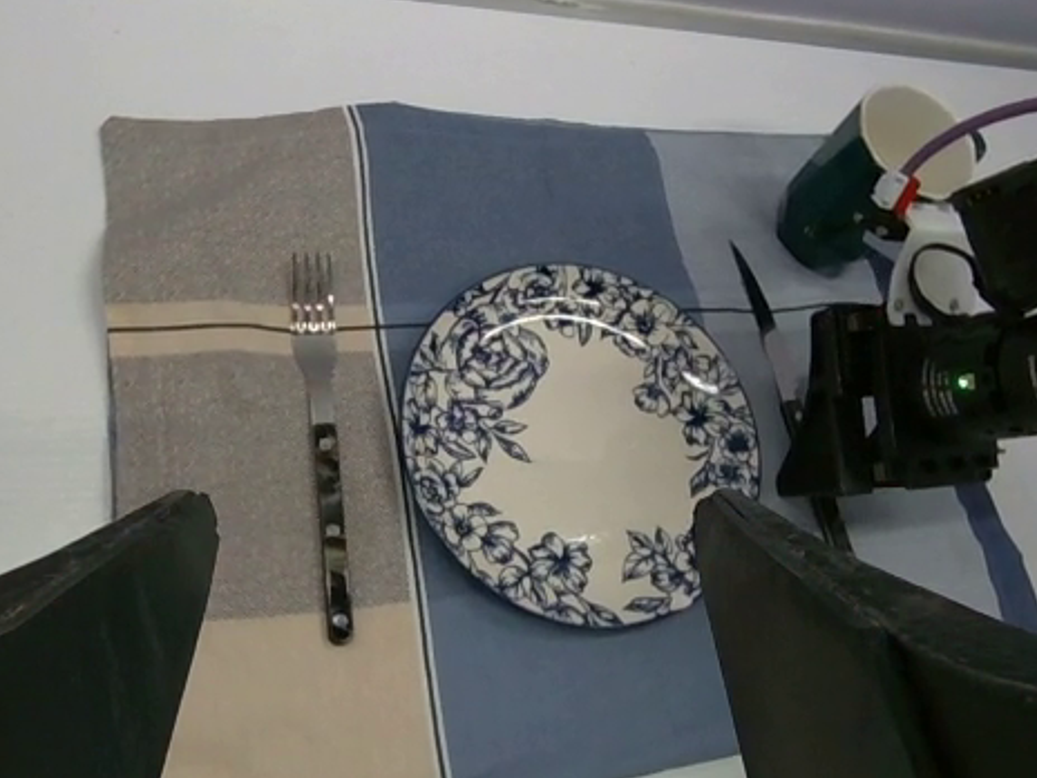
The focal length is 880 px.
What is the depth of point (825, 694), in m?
0.096
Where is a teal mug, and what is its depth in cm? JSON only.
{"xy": [828, 209], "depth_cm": 55.3}
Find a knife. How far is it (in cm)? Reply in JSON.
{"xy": [787, 376], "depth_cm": 56.1}
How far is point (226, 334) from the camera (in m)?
0.468
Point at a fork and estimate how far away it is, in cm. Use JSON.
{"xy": [311, 276], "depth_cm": 49.2}
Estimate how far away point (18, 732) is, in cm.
8.9
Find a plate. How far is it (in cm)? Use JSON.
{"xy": [575, 410], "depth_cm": 50.9}
